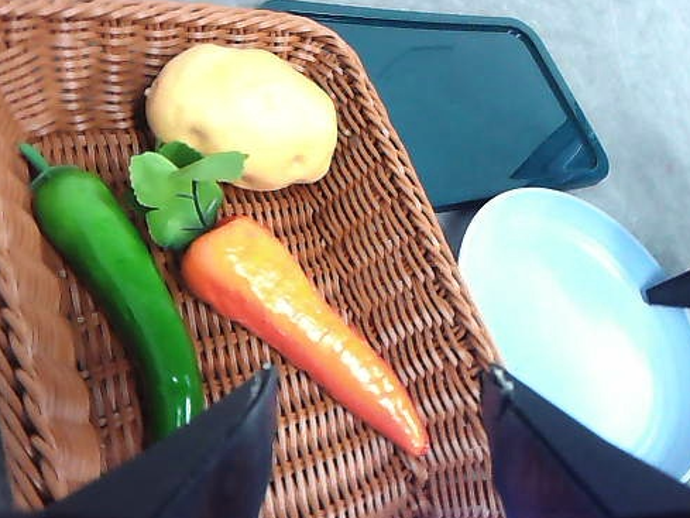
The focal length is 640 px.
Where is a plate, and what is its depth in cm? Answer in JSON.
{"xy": [558, 274], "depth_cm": 43.7}
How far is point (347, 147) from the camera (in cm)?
34.1
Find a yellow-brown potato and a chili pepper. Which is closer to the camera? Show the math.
Yellow-brown potato: pixel (219, 98), depth ≈ 27.9 cm
Chili pepper: pixel (81, 215), depth ≈ 25.4 cm
Comparison: 25.4 < 27.9
Answer: chili pepper
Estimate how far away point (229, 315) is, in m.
0.280
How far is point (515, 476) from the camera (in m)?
0.099
